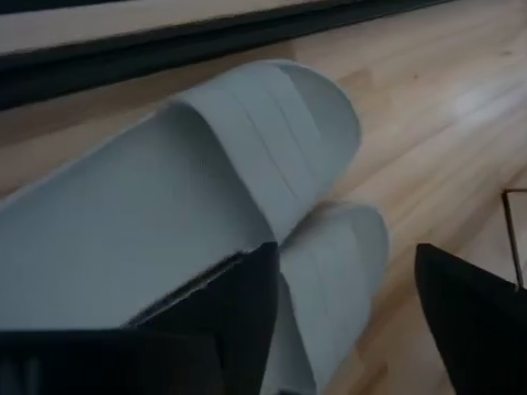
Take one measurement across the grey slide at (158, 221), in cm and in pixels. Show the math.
Actual size ≈ 8.6 cm
Opposite edges: (114, 137), (189, 279)
Size in the image = √((189 - 114)² + (279 - 137)²) = 161 px
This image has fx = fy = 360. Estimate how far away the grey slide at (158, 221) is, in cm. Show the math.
Distance = focal length · actual size / size in the image = 360 · 8.6 / 161 = 19.2 cm
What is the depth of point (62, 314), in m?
0.165
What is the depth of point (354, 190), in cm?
32.0
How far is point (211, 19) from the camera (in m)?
0.226
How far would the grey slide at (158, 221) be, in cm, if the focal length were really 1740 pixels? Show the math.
Distance = focal length · actual size / size in the image = 1740 · 8.6 / 161 = 92.9 cm
